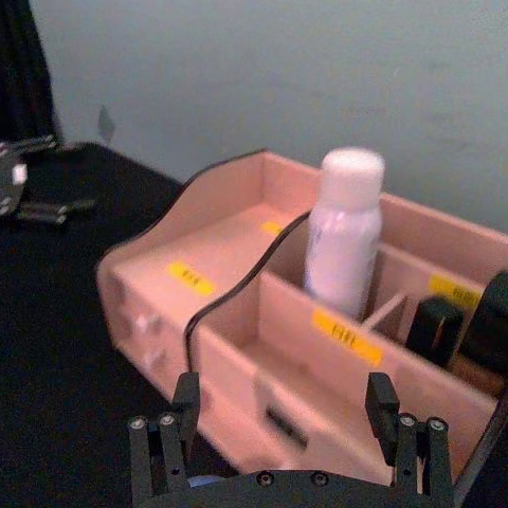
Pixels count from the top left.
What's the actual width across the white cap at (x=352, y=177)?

About 33 mm across.

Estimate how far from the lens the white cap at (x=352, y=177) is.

Approximately 227 mm.

